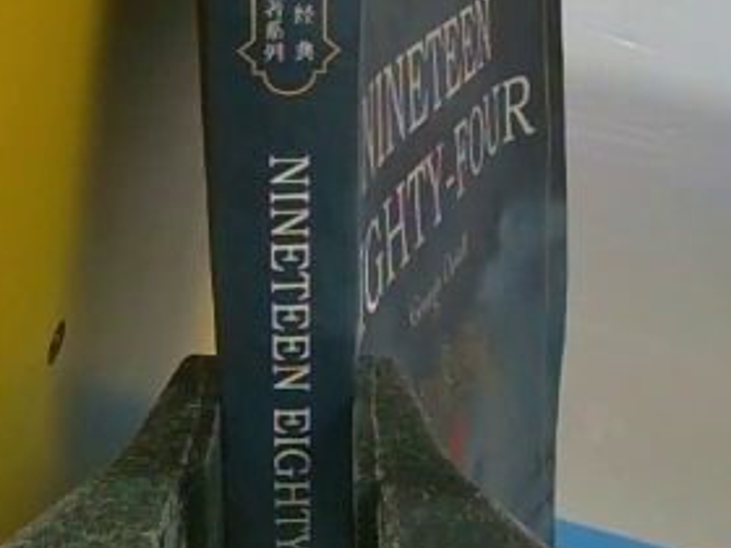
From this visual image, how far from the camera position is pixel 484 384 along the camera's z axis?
229 millimetres

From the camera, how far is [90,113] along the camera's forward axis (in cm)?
12.4

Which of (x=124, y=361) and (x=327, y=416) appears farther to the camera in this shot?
(x=124, y=361)

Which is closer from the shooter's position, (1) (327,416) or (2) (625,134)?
(1) (327,416)

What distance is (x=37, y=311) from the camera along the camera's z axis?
0.127 meters

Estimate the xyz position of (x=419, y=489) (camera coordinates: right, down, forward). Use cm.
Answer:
(0.5, 1.8, 9.8)

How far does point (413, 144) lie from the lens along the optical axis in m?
0.171

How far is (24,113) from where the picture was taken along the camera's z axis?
0.108 meters

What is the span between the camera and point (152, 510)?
0.305 feet

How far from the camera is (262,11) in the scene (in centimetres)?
10.6

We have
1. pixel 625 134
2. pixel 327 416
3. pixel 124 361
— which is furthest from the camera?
pixel 625 134

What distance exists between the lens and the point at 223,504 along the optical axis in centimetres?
10.0

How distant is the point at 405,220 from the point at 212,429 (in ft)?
0.205

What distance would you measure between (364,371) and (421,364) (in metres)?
0.059

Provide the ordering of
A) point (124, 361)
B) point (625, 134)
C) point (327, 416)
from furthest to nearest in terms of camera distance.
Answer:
1. point (625, 134)
2. point (124, 361)
3. point (327, 416)

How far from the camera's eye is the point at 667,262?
40.9cm

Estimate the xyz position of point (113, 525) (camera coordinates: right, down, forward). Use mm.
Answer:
(-20, 20, 90)

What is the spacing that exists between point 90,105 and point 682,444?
35.9 centimetres

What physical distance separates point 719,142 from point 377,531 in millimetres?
327

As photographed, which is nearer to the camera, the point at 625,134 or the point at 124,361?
the point at 124,361

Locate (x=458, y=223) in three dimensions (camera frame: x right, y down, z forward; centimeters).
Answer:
(1.6, -0.9, 20.2)

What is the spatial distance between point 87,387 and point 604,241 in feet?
0.941
